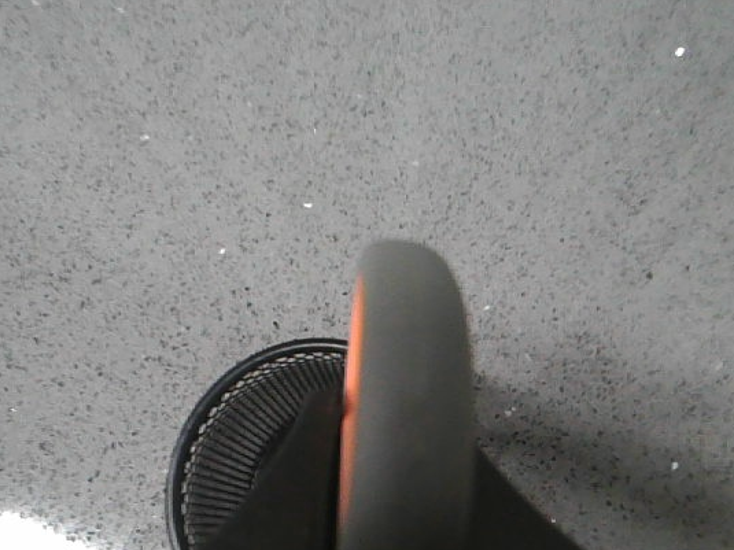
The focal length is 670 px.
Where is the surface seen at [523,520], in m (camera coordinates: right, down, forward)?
(0.017, 0.027, 0.075)

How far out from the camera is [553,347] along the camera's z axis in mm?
320

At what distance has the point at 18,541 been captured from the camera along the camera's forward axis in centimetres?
29.6

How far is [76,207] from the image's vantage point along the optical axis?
14.09 inches

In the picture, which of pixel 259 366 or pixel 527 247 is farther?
pixel 527 247

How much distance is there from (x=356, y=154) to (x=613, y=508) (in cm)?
21.3

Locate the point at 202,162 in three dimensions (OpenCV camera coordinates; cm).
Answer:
(-9.0, -6.1, 36.6)

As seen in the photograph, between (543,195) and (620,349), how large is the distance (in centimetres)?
8.8

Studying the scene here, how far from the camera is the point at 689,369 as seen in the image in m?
0.313

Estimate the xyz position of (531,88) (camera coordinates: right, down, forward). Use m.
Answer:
(0.093, -0.105, 0.377)

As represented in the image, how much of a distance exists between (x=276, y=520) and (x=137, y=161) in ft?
1.068

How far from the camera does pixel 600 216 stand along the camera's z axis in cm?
34.5

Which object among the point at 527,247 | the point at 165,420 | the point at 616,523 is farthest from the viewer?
the point at 527,247

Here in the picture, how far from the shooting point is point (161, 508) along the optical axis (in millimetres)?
299

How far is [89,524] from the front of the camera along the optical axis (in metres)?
0.298

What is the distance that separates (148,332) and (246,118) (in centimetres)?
13.0

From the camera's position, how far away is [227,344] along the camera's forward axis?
326mm

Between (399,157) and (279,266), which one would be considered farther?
(399,157)

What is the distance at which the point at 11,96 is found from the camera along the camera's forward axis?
38.7 cm

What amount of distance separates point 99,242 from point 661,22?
34.0cm

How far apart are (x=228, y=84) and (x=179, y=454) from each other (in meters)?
0.239

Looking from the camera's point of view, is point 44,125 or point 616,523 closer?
point 616,523

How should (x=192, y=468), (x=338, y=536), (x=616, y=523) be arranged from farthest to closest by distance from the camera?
1. (x=616, y=523)
2. (x=192, y=468)
3. (x=338, y=536)
